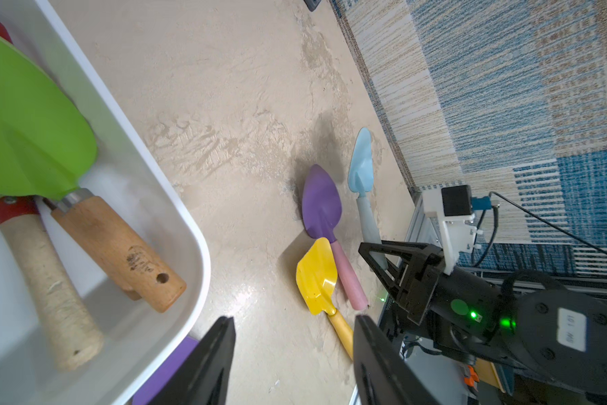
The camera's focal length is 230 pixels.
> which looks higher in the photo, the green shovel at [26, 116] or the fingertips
The green shovel at [26, 116] is higher in the photo.
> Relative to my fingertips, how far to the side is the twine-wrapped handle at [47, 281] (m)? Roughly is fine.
Roughly 0.14 m left for the twine-wrapped handle at [47, 281].
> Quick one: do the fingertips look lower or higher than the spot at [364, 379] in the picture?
The fingertips are higher in the picture.
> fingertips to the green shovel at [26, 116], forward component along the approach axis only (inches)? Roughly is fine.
3 in more.
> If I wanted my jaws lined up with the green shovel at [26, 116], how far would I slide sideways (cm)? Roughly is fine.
Roughly 16 cm left for the green shovel at [26, 116].
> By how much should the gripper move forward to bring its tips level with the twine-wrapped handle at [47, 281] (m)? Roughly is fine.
Roughly 0.03 m ahead of the tips.
